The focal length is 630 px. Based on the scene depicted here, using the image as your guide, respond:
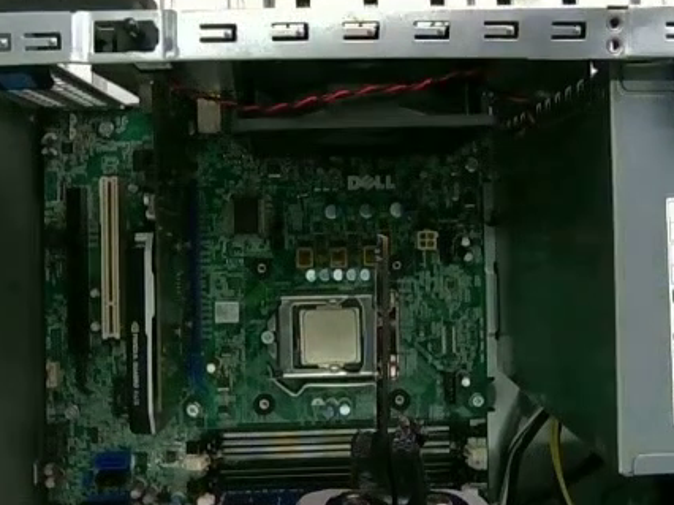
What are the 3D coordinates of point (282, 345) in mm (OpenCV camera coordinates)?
(-30, 51, 351)

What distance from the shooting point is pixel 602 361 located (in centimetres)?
22.6

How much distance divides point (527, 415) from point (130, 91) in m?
0.280

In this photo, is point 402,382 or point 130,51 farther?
point 402,382

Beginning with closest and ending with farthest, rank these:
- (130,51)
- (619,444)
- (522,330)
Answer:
(130,51) → (619,444) → (522,330)

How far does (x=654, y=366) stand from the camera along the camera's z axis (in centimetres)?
21.5

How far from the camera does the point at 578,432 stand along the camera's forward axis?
0.251 meters

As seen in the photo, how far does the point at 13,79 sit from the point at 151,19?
65 millimetres

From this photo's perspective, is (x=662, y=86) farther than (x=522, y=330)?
No

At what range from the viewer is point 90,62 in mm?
191

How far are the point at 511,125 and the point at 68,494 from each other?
1.020ft

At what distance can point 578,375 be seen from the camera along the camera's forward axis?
25.1 cm

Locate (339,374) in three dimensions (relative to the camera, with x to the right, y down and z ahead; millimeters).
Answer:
(2, 67, 353)

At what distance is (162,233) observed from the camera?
0.931 ft

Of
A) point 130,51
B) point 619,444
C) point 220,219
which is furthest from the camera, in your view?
point 220,219

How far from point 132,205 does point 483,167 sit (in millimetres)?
198

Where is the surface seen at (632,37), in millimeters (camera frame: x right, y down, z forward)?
(95, -69, 196)

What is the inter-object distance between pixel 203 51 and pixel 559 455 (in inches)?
10.64

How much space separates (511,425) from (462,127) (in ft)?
0.725

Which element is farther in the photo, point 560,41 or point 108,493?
point 108,493

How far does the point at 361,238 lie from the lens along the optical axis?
1.161 ft

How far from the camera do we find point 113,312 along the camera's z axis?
13.26 inches

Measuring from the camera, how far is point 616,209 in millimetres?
213
